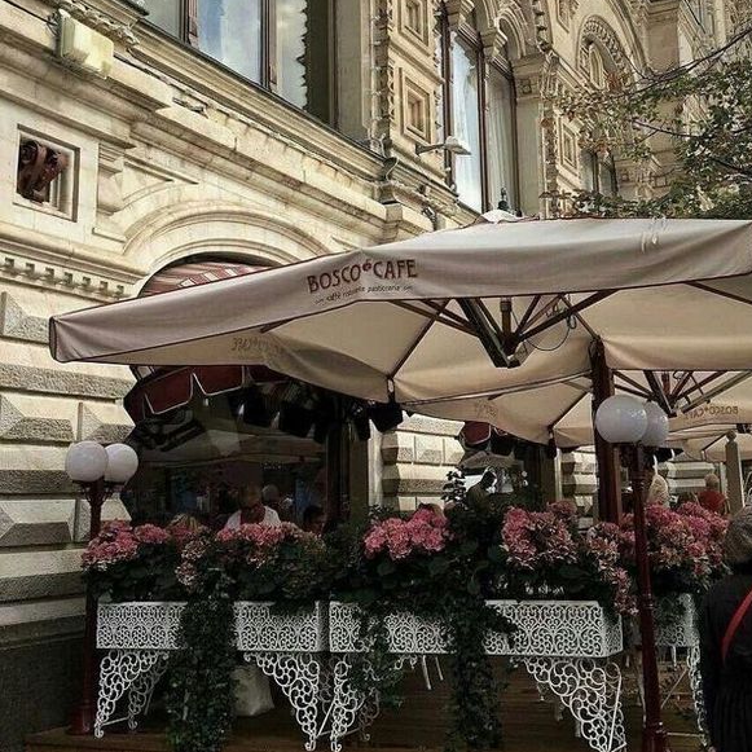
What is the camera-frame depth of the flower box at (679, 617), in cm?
594.1
